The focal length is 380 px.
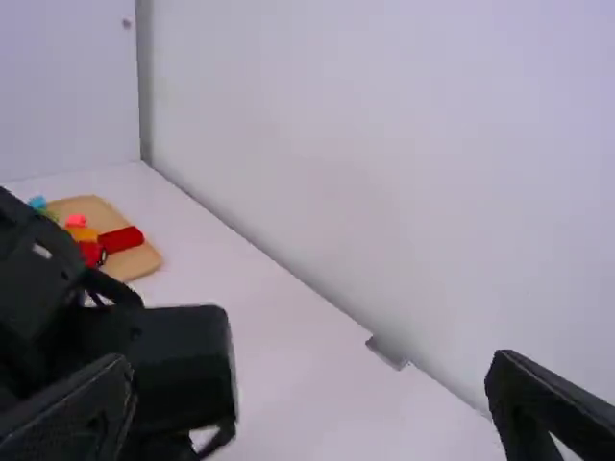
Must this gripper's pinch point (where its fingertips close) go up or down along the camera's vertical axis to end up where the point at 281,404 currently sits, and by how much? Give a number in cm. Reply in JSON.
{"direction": "down", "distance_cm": 17.5}

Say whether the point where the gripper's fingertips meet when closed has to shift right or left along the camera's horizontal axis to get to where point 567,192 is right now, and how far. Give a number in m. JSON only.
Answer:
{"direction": "right", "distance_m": 0.274}

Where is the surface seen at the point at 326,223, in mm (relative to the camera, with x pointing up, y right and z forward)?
(20, 29, 632)

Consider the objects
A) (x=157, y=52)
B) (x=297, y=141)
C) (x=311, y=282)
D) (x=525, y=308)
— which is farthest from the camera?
(x=157, y=52)

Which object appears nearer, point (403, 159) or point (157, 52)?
point (403, 159)

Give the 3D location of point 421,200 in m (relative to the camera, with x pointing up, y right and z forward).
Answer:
(0.047, 0.152, 0.508)

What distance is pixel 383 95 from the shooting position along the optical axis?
503 millimetres

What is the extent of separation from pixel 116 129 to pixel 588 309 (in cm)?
93.4

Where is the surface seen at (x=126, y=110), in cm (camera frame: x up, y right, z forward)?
(28.4, -41.7, 85.6)

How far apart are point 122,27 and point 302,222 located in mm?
560

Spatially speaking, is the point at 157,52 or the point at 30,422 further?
the point at 157,52

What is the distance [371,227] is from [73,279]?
0.448 metres

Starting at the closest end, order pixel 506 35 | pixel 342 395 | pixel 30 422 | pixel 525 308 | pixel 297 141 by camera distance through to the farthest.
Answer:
pixel 30 422, pixel 506 35, pixel 525 308, pixel 342 395, pixel 297 141

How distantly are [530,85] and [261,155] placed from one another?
437 mm

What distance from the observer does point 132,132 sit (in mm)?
891

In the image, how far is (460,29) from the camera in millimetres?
421

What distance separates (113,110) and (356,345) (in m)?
0.725

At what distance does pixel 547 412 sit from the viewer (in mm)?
72

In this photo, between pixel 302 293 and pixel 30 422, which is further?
pixel 302 293

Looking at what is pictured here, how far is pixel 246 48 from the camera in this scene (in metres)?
0.643

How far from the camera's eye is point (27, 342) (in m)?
0.141

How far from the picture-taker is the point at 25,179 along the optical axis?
767mm

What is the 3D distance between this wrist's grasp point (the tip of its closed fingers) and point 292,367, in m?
0.444

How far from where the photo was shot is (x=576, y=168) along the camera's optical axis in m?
0.386

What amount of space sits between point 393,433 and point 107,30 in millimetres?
880

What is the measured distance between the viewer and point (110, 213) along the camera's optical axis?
28.22 inches

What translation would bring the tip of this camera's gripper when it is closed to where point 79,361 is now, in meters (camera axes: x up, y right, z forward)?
(-0.022, -0.104, 0.073)
